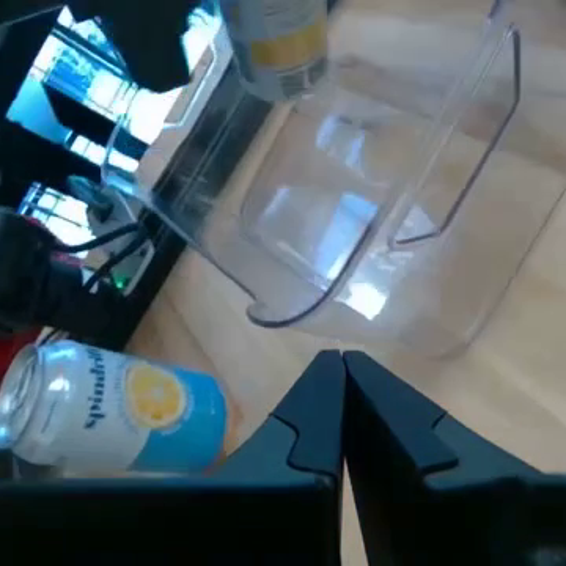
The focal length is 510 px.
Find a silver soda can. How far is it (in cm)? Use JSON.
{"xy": [106, 411], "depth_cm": 27.0}
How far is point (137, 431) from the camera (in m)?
0.28
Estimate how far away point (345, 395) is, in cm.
8.3
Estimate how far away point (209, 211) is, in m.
0.43
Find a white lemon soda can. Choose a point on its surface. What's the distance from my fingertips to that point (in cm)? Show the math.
Where the fingertips would meet: pixel (349, 371), depth ≈ 10.9 cm
White lemon soda can: pixel (277, 29), depth ≈ 25.4 cm
Forward = object depth − fingertip depth = 25.4 − 10.9 = 14.5 cm
Right of the fingertips ≈ -2.2 cm
Down from the fingertips ≈ -14.6 cm
Total distance = √(forward² + right² + down²) = √(14.5² + (-2.2)² + (-14.6)²) = 20.7 cm
